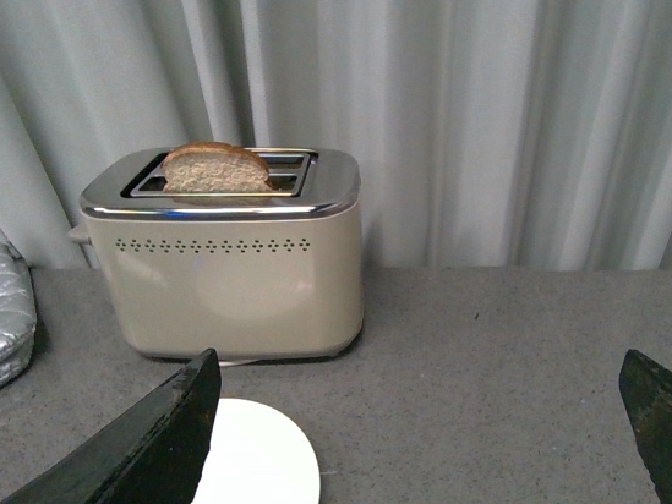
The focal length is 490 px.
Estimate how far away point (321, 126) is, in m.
0.622
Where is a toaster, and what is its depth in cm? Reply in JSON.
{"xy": [228, 277], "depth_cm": 44.1}
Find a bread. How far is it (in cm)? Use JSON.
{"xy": [216, 168], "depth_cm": 42.3}
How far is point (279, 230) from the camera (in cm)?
41.7
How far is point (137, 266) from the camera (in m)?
0.437
